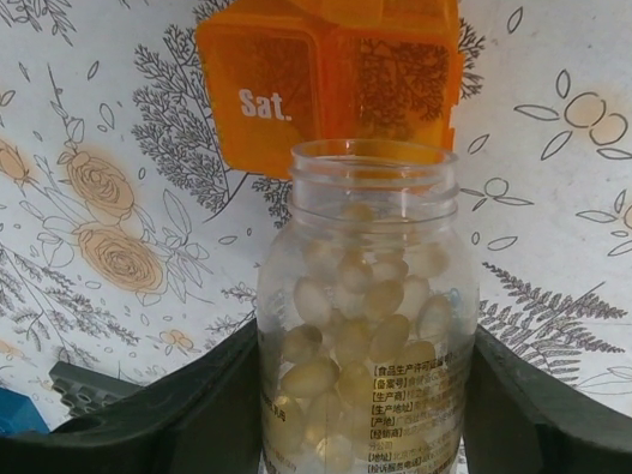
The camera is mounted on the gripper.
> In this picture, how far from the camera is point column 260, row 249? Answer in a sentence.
Its depth is about 195 millimetres.
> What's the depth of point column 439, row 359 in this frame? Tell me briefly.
Maybe 105 millimetres.
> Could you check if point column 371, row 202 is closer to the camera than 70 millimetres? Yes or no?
No
